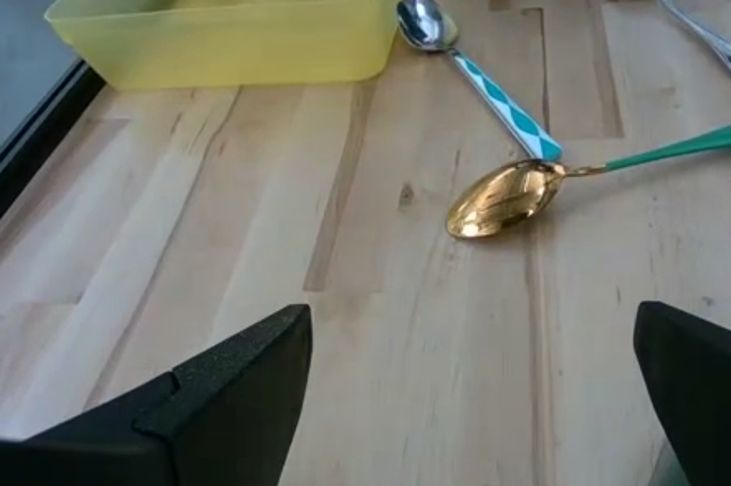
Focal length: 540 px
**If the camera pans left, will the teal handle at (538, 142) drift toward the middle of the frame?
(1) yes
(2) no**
2

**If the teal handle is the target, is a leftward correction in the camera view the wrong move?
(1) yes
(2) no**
1

